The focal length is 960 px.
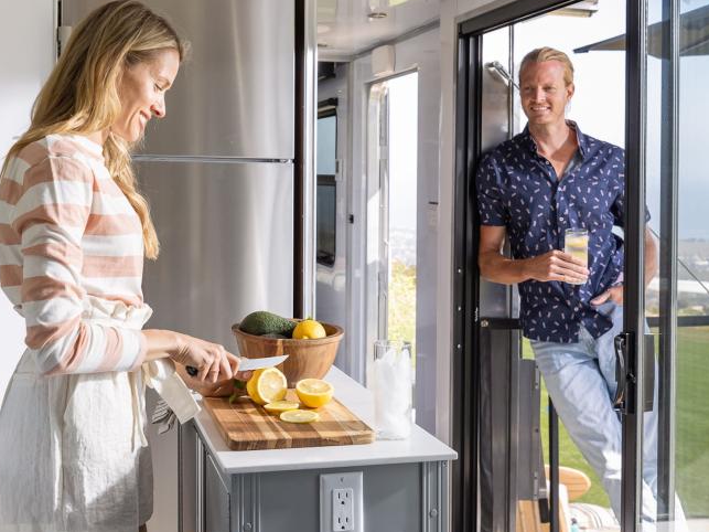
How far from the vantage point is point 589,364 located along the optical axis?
3.16 m

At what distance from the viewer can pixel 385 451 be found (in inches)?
66.4

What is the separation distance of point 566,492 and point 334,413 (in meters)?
2.02

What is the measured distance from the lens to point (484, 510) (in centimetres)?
353

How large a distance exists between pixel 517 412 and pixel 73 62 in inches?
87.6

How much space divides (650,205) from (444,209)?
1.16 meters

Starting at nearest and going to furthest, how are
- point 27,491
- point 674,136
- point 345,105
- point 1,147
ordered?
point 27,491
point 674,136
point 1,147
point 345,105

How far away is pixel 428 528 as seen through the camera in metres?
1.70

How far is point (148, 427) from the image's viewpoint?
315 cm

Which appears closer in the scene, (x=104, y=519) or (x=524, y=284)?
(x=104, y=519)

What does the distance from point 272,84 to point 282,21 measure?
0.22 m

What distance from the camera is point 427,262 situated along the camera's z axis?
4113 mm

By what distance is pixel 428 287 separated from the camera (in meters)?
4.10

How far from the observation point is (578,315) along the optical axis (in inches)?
124

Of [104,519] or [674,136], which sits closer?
[104,519]

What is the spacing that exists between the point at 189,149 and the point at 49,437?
1622 millimetres

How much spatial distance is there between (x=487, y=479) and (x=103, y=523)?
202 centimetres

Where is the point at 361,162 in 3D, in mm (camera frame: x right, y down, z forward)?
(33, -526, 4918)

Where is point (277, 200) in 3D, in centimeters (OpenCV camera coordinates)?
(-26, -22, 329)

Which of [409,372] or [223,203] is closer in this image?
[409,372]

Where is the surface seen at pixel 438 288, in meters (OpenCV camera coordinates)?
(0.32, 0.09, 3.65)

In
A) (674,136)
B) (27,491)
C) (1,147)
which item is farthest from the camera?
(1,147)

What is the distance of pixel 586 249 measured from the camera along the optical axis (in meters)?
3.06
